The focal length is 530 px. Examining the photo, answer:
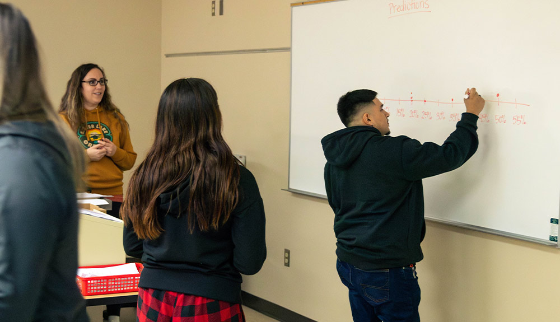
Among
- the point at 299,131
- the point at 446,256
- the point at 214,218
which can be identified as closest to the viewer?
the point at 214,218

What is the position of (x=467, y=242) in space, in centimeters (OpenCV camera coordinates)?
(89, 39, 249)

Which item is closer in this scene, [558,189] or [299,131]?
[558,189]

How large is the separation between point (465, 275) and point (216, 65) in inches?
98.8

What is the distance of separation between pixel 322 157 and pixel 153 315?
1.73 m

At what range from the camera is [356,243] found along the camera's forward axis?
2.18m

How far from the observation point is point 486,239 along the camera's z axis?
242cm

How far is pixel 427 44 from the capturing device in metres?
2.58

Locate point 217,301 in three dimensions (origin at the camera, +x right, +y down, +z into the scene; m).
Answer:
(-0.20, 0.44, 1.65)

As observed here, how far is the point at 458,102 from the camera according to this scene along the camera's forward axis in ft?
7.97

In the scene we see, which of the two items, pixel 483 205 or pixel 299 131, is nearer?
pixel 483 205

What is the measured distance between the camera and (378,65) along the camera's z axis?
281 cm

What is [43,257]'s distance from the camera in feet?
2.70

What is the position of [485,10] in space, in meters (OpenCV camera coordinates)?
(0.92, -0.67, 2.35)

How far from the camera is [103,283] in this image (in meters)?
2.00

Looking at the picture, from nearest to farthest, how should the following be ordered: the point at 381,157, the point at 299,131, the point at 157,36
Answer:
the point at 381,157, the point at 299,131, the point at 157,36

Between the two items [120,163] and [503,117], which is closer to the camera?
[503,117]

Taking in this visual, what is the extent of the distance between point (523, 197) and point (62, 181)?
196cm

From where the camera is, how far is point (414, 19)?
2.63 m

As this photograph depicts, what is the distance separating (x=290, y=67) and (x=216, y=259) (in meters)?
2.03

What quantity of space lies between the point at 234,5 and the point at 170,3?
0.95 metres

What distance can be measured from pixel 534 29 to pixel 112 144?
245cm

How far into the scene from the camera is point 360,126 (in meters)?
2.22
